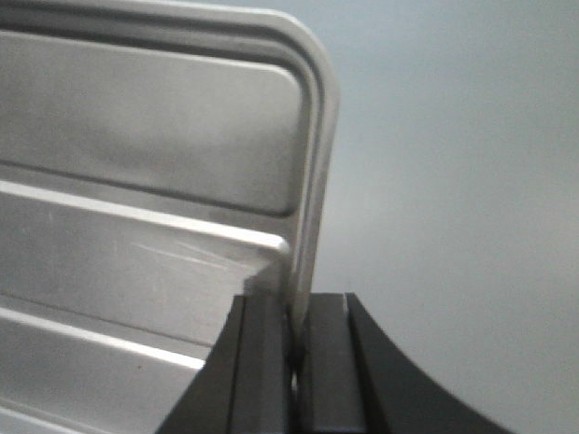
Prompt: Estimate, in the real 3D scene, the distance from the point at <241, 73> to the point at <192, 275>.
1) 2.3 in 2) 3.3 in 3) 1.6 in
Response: 1) 2.3 in

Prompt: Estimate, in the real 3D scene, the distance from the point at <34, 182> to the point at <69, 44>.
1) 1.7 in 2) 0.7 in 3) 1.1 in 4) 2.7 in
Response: 1) 1.7 in

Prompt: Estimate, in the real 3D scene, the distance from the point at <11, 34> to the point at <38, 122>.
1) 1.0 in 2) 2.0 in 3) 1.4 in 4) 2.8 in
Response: 1) 1.0 in

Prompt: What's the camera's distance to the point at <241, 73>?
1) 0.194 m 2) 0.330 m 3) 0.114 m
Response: 3) 0.114 m

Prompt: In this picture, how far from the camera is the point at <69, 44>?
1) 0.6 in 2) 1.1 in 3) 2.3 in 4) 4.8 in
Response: 4) 4.8 in

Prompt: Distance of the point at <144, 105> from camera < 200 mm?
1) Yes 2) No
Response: 1) Yes

